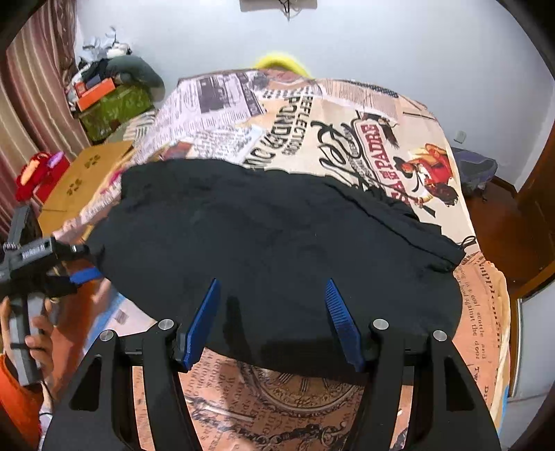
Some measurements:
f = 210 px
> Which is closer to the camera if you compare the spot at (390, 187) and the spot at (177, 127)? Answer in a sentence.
Of the spot at (390, 187) and the spot at (177, 127), the lower depth value goes to the spot at (390, 187).
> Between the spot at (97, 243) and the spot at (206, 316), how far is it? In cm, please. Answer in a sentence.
A straight line from the spot at (206, 316) to the spot at (97, 243) would be 21.3 cm long.
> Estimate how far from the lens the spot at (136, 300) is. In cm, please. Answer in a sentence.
The distance between the lens and the spot at (136, 300) is 18.1 cm.
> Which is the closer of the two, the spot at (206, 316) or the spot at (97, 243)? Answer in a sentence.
Checking the spot at (206, 316) against the spot at (97, 243), the one with less depth is the spot at (206, 316).
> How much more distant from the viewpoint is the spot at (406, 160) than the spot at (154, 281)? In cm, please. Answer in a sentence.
The depth of the spot at (406, 160) exceeds that of the spot at (154, 281) by 17.3 cm.
